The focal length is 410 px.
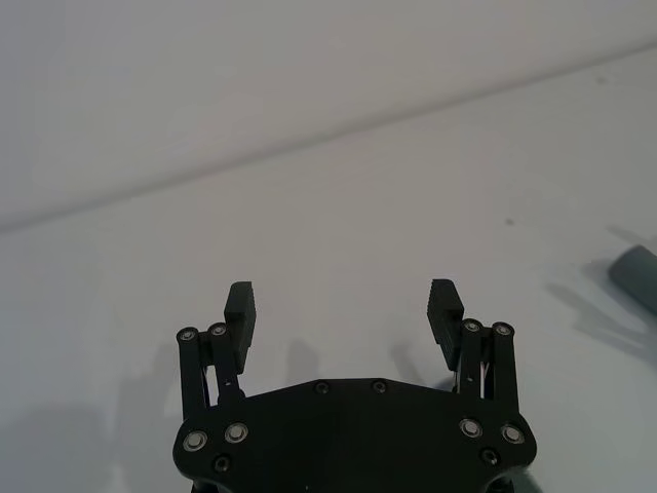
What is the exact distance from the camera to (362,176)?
359 millimetres

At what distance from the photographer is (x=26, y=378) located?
0.231 m

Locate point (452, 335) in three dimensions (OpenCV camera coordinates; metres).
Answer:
(0.046, 0.032, 0.150)

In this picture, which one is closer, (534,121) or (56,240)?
(56,240)

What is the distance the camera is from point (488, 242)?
31.9 centimetres

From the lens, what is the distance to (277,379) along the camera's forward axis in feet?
0.784

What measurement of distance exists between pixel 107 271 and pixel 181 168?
0.122m

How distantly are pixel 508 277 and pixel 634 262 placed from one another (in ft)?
0.261

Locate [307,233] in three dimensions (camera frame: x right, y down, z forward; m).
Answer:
(-0.015, -0.011, 0.312)

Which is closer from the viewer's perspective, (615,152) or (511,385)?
(511,385)

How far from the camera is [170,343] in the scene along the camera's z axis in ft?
0.818

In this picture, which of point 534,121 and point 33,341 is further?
point 534,121

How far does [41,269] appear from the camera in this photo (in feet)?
0.907

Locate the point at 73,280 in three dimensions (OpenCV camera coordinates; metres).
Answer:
(-0.173, 0.022, 0.272)

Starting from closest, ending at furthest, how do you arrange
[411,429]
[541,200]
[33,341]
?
[411,429] < [33,341] < [541,200]

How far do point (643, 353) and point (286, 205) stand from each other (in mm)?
271

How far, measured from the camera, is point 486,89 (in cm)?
46.2

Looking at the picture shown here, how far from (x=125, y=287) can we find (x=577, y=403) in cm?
29.6

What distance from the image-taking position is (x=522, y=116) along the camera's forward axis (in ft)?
1.429

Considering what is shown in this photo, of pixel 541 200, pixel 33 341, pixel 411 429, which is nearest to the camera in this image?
pixel 411 429

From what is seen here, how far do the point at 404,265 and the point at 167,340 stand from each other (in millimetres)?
170

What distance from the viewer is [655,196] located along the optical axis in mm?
367

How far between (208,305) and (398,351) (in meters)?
0.127
